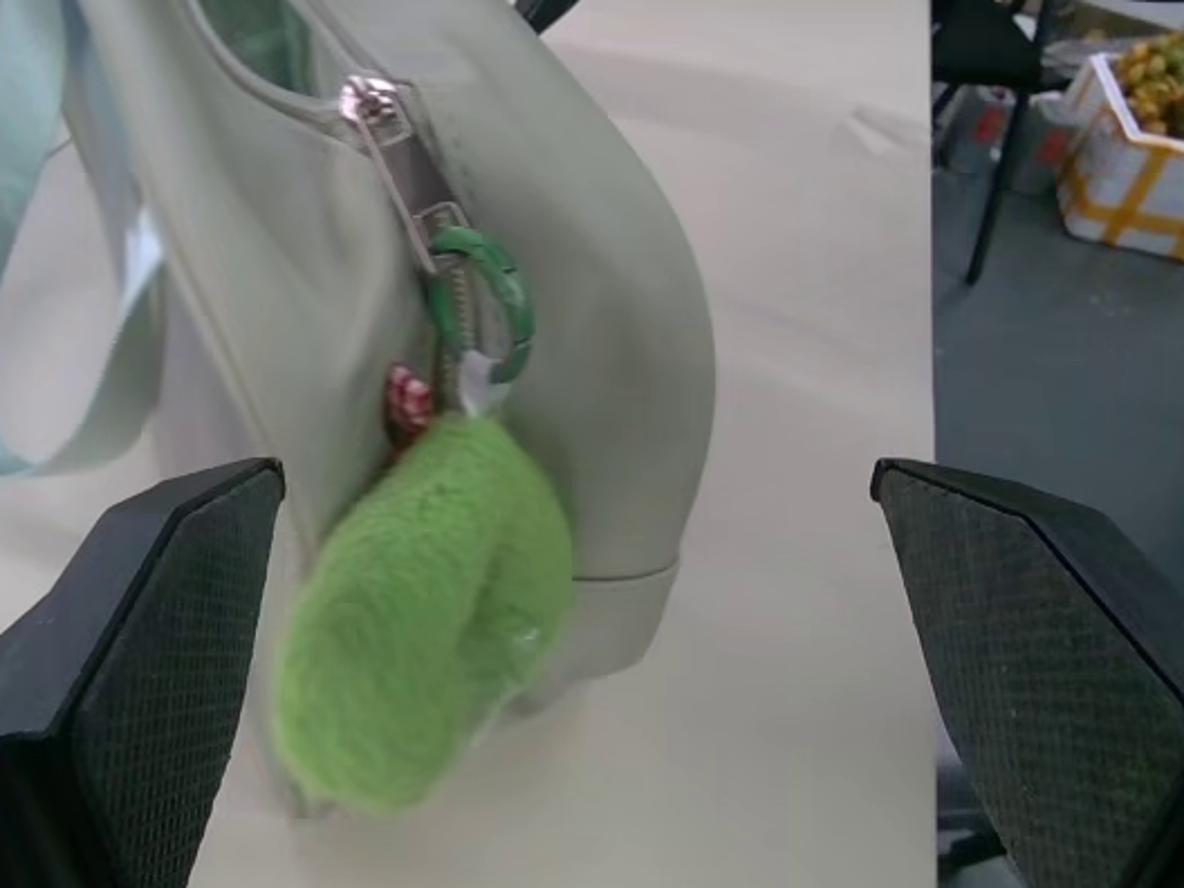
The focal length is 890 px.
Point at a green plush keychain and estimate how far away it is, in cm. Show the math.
Position in the image: (433, 604)
Edge pixels: (285, 765), (545, 480)
Span in the image = sqrt((545 - 285)^2 + (765 - 480)^2) = 386 px
Physical span ≈ 5.7 cm
Distance = focal length * physical span / span in the image = 890 * 5.7 / 386 = 13.1 cm
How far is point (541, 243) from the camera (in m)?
0.137
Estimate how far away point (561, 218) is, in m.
0.136
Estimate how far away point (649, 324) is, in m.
0.141
